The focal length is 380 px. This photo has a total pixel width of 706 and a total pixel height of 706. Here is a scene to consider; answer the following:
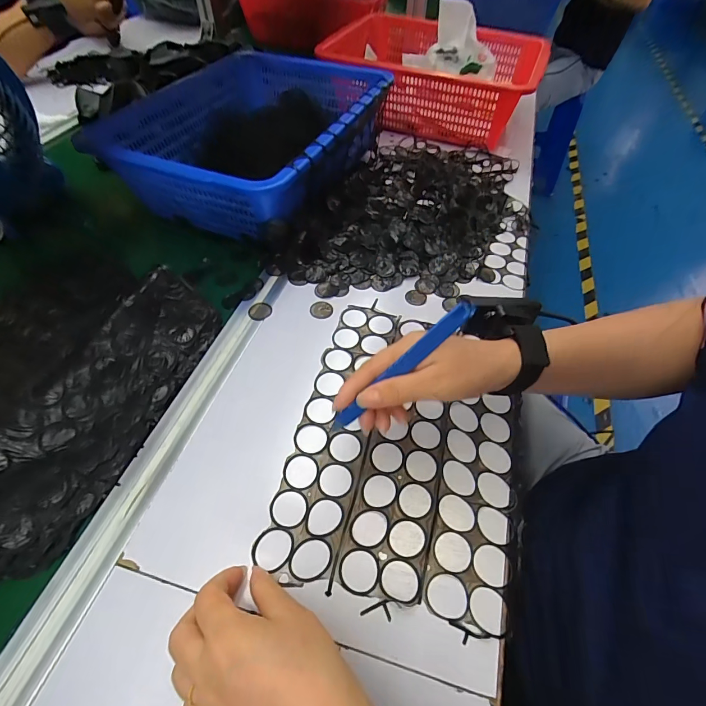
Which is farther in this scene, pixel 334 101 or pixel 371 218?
pixel 334 101

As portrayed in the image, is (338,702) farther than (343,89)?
No

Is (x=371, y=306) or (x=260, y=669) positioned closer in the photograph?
(x=260, y=669)

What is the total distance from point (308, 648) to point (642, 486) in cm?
24.4

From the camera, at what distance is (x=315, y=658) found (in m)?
0.212

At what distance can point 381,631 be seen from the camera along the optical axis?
10.74 inches

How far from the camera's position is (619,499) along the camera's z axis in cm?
27.1

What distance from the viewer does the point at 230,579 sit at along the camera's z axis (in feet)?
0.888

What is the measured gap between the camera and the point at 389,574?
0.295 metres

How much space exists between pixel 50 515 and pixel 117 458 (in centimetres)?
6.2

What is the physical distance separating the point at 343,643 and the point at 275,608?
6.9 centimetres

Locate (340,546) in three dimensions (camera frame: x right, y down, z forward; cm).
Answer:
(-1.0, 16.0, 30.6)

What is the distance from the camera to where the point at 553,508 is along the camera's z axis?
0.346 meters

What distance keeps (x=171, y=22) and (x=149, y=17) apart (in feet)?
0.241

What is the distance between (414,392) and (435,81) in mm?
597

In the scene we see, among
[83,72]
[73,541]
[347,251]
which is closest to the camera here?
[73,541]

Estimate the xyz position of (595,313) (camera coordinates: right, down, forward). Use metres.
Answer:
(0.967, -0.157, 1.485)

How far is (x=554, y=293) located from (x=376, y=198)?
118.8 cm

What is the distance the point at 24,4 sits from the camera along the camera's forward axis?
0.728m

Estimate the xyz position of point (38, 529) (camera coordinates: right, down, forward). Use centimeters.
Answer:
(-25.5, 14.4, 31.1)

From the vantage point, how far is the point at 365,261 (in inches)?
20.31

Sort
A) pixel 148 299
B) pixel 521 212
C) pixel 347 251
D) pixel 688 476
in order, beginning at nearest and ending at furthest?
pixel 688 476, pixel 148 299, pixel 347 251, pixel 521 212

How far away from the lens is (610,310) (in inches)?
59.26
